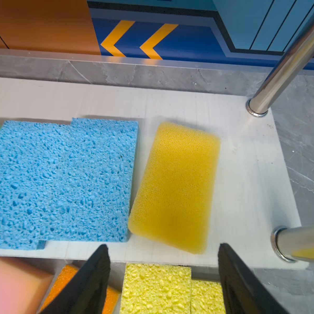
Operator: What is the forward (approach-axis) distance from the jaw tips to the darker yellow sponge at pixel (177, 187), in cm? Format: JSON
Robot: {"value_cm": 7.5}
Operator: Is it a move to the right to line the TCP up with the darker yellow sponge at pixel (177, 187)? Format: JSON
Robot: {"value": true}
